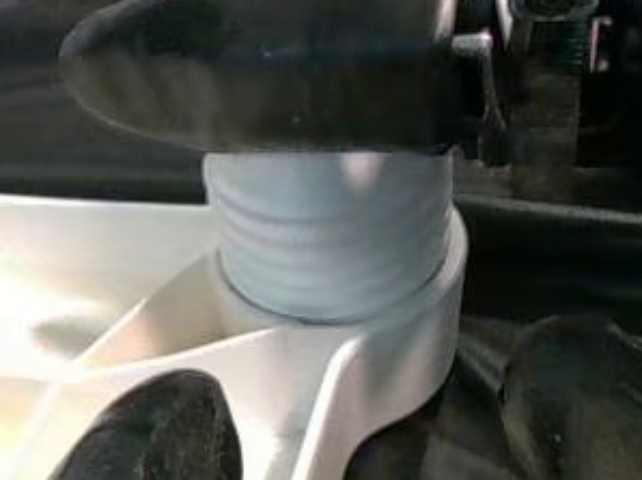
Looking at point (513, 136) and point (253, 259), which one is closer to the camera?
point (513, 136)

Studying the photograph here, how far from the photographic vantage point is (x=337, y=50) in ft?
0.349

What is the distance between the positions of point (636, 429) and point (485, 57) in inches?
1.92

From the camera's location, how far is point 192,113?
12.0 centimetres

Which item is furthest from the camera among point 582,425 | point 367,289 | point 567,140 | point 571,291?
point 571,291

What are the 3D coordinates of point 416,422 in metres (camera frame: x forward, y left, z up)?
(0.188, -0.021, -0.040)

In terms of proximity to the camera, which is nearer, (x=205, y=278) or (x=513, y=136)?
(x=513, y=136)

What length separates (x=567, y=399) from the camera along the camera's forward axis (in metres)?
0.089

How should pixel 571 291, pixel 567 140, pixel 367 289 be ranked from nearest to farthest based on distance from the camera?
pixel 567 140
pixel 367 289
pixel 571 291

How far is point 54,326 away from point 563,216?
125 mm

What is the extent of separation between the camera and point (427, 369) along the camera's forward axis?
18.0 cm

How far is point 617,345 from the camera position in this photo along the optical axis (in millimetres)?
92

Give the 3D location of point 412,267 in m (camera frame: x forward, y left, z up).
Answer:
(0.164, -0.017, -0.005)

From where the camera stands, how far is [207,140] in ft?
0.405

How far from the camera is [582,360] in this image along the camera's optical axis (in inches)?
3.58

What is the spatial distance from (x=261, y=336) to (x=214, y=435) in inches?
2.85

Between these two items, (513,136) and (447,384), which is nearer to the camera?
(513,136)

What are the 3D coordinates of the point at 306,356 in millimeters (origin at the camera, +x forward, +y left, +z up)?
(168, 3, -23)

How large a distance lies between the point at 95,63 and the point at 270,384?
0.248 feet

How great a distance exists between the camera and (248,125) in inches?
4.60

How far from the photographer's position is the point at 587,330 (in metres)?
0.097

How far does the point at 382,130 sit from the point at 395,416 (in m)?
0.088
